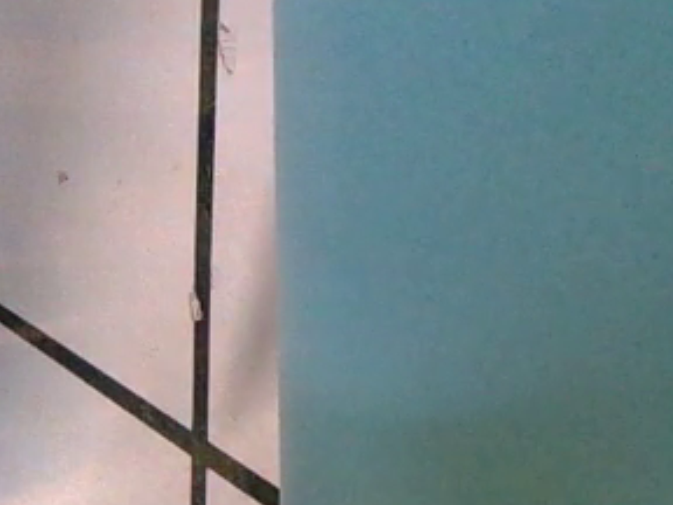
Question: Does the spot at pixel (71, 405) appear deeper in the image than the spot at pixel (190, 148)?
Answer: Yes

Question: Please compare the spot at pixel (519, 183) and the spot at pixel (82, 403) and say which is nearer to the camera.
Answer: The spot at pixel (519, 183)

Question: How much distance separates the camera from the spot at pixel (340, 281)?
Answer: Roughly 99 millimeters

